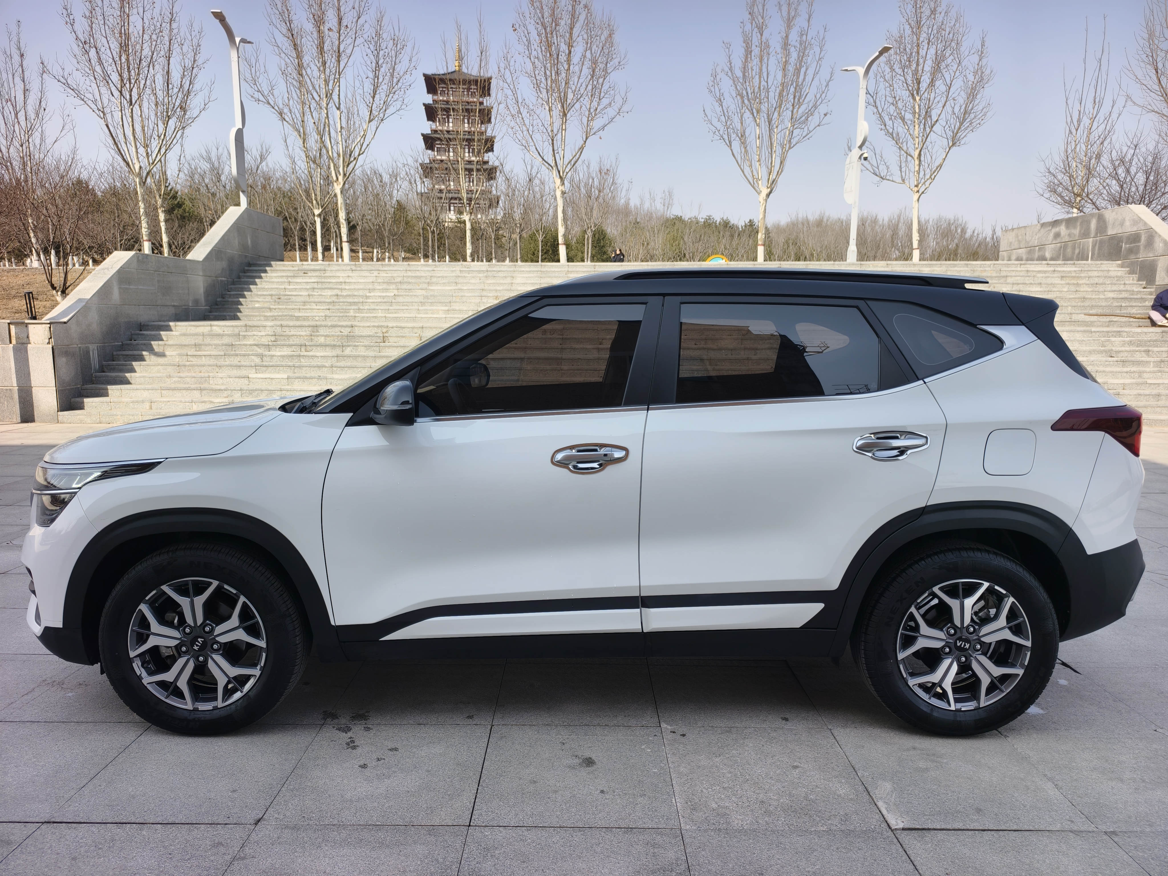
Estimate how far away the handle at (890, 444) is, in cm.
260.1
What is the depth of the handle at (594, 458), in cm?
258.1
